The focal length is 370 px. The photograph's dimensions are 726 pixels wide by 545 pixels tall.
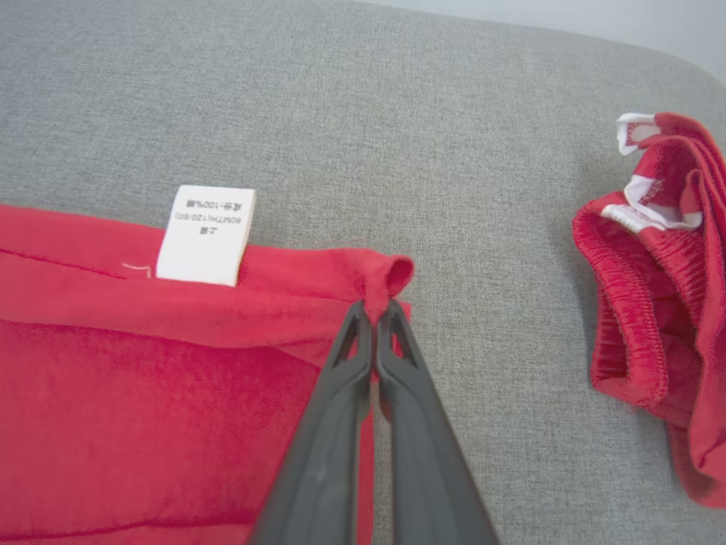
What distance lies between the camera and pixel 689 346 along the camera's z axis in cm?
13.5

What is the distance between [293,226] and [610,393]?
15.1 centimetres

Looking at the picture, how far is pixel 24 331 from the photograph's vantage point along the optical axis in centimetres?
14.2

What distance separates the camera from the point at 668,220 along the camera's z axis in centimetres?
13.9

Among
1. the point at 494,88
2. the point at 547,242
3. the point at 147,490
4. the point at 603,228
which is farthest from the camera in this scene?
the point at 494,88

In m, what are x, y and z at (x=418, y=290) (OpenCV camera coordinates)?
(0.024, 0.008, 0.160)

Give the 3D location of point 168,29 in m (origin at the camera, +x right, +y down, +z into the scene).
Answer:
(-0.121, -0.150, 0.245)

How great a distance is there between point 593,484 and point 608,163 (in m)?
0.174

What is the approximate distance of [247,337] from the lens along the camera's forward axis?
134 mm

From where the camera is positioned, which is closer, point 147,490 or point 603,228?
point 147,490

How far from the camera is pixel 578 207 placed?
19.2 centimetres

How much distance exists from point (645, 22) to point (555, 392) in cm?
48.0

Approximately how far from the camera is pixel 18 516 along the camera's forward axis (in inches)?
4.58

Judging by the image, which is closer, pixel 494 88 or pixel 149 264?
pixel 149 264

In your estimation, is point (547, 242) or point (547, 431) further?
point (547, 242)

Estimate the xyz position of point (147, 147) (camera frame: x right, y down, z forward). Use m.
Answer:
(-0.104, -0.060, 0.190)

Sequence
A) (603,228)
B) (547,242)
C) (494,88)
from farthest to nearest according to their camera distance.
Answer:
(494,88) > (547,242) > (603,228)

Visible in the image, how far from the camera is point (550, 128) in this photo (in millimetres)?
221

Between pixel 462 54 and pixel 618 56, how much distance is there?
5.40 inches

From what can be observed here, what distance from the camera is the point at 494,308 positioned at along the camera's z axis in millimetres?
159

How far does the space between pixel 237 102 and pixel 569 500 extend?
24.3cm

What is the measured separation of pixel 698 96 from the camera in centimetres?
26.7

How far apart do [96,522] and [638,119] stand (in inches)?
10.25
